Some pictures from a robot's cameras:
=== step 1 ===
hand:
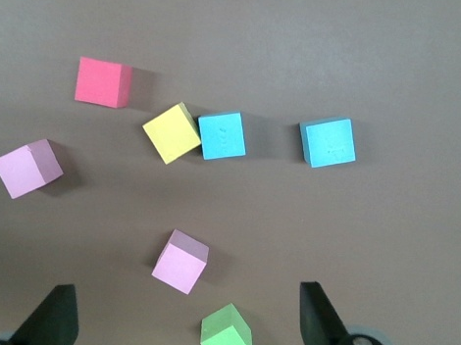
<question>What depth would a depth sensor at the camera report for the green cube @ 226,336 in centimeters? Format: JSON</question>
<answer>{"answer_cm": 58.7}</answer>
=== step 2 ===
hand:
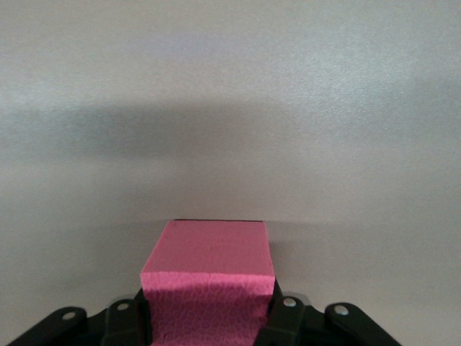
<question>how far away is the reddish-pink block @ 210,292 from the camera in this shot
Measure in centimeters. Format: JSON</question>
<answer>{"answer_cm": 12.1}</answer>
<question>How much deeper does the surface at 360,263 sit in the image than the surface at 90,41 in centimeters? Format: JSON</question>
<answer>{"answer_cm": 2.7}</answer>
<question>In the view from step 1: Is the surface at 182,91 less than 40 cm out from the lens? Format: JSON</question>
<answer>{"answer": false}</answer>
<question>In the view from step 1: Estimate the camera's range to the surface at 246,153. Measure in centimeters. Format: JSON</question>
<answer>{"answer_cm": 58.4}</answer>
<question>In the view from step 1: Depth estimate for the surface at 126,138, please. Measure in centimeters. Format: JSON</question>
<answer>{"answer_cm": 58.1}</answer>
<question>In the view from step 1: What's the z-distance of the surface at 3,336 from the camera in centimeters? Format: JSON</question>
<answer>{"answer_cm": 66.7}</answer>
